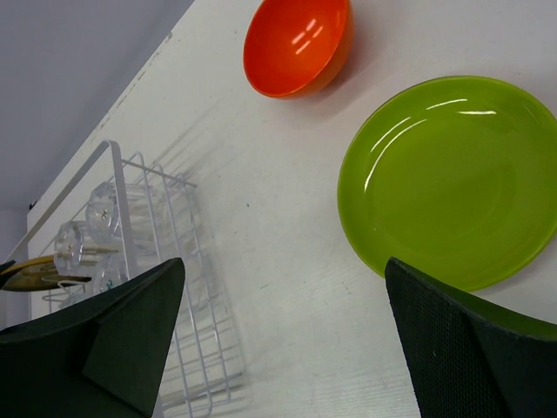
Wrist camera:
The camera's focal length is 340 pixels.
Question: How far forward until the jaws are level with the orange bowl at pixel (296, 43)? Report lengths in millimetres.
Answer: 258 millimetres.

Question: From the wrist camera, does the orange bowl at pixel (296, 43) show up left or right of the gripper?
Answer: Right.

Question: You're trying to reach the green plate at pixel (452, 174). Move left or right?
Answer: Right.

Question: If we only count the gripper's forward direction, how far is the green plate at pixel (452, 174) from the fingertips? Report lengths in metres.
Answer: 0.098 metres.

